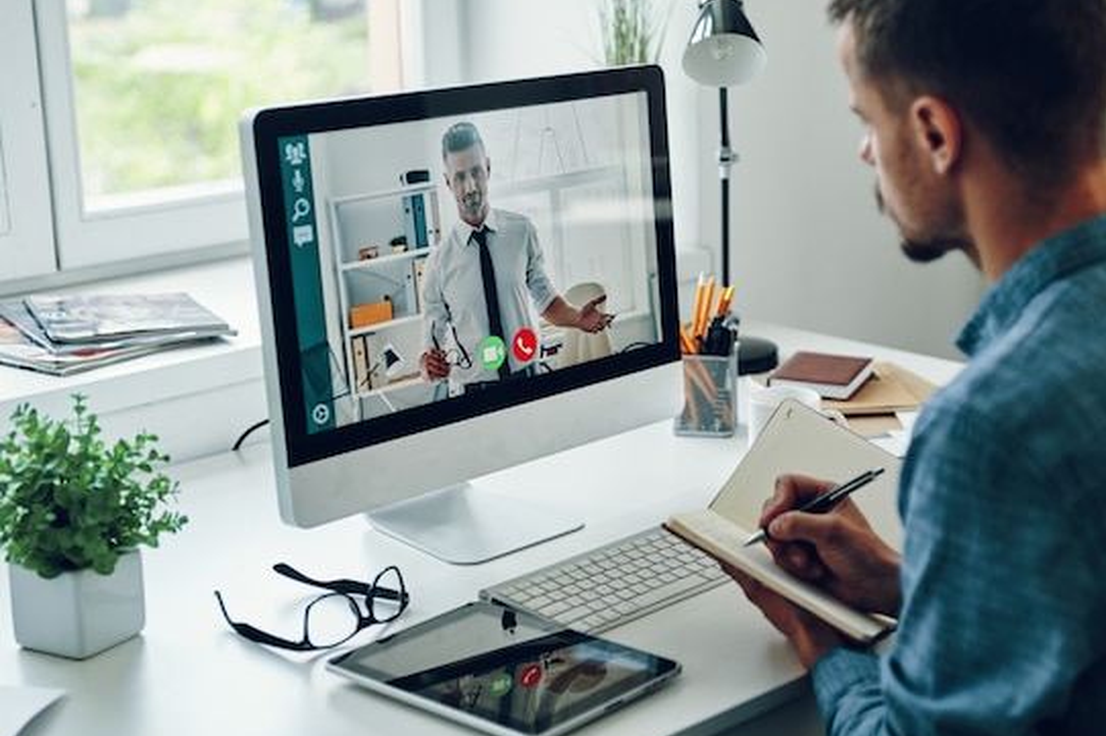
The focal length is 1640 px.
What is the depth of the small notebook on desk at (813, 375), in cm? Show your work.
Edges: (773, 371), (866, 381)
Real size ≈ 12.1 cm
Size in pixels = √((866 − 773)² + (381 − 371)²) = 94 px
Distance = focal length × real size / size in pixels = 1640 × 12.1 / 94 = 211.1 cm
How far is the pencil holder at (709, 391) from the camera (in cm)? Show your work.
Edges: (706, 355), (706, 437)
Real size ≈ 10.0 cm
Size in pixels = 437 − 355 = 82 px
Distance = focal length × real size / size in pixels = 1640 × 10.0 / 82 = 200.0 cm
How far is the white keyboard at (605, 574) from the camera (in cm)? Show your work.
Edges: (479, 595), (728, 578)
Real size ≈ 23.7 cm
Size in pixels = √((728 − 479)² + (595 − 578)²) = 250 px
Distance = focal length × real size / size in pixels = 1640 × 23.7 / 250 = 155.5 cm
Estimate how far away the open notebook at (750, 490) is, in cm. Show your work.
Edges: (674, 515), (881, 638)
Real size ≈ 24.0 cm
Size in pixels = √((881 − 674)² + (638 − 515)²) = 241 px
Distance = focal length × real size / size in pixels = 1640 × 24.0 / 241 = 163.3 cm
